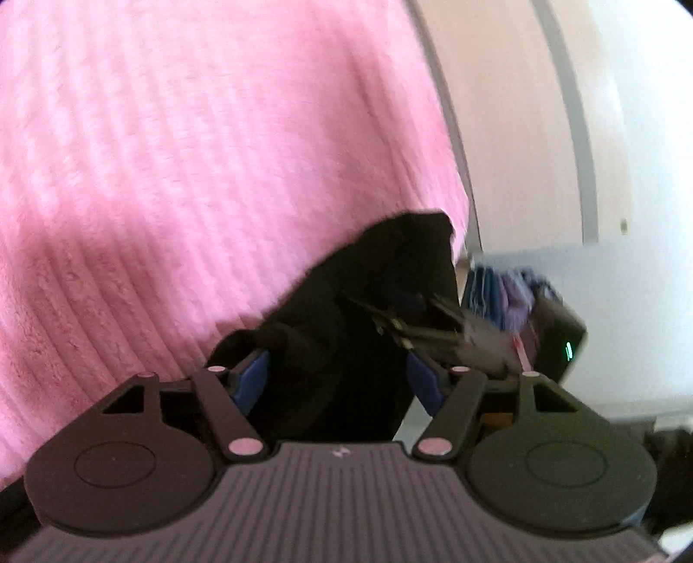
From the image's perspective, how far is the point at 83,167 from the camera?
8.2cm

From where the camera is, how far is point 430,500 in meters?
0.050

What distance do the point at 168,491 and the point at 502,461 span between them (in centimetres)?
6.8

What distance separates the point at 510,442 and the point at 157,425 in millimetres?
83

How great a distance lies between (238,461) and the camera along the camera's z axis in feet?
0.199

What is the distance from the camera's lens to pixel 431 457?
0.061 meters

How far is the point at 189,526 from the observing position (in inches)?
1.59

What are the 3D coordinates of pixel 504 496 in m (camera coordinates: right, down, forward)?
(0.029, 0.039, 0.047)

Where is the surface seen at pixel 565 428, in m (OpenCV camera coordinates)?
(0.053, 0.034, 0.063)

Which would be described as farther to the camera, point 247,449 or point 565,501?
point 247,449

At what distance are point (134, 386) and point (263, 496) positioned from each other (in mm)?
54

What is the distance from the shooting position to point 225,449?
0.062 m

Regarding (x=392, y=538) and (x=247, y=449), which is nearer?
(x=392, y=538)

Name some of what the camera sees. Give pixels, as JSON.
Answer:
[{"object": "garment", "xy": [347, 325]}, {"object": "green light", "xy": [569, 351]}]

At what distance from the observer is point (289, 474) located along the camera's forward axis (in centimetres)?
5.7

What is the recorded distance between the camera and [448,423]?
0.236 feet

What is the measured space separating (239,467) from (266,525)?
0.055 ft
